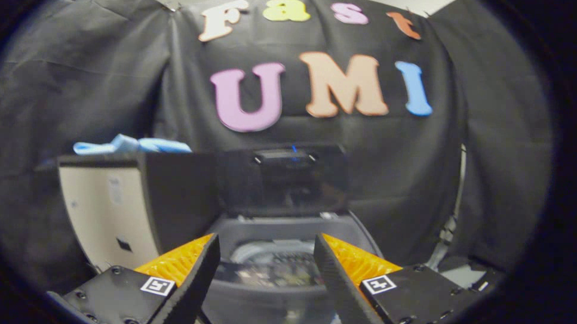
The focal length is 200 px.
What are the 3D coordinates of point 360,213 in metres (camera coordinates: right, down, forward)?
(0.299, 0.241, 0.744)

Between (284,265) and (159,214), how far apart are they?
244mm

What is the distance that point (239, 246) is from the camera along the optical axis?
47.7 centimetres

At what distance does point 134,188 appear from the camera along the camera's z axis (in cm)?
24.1

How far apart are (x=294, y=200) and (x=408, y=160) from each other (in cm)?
53.9

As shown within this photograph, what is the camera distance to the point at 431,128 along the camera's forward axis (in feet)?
2.35

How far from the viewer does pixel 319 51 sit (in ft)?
2.29

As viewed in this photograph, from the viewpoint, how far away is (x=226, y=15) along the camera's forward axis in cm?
69.1

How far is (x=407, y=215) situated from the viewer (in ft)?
2.44

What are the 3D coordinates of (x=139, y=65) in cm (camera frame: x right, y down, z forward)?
(-63.1, -48.4, 55.8)

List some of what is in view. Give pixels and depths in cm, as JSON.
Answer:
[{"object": "drum", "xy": [273, 265], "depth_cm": 31.3}]

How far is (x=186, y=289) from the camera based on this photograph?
0.06 meters

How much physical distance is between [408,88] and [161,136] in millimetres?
1136

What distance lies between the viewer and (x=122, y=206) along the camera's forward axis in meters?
0.24

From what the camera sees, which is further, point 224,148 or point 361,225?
point 224,148

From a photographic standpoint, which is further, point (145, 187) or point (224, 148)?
point (224, 148)

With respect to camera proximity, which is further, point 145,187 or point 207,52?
point 207,52

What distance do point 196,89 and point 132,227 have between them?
71.6 cm
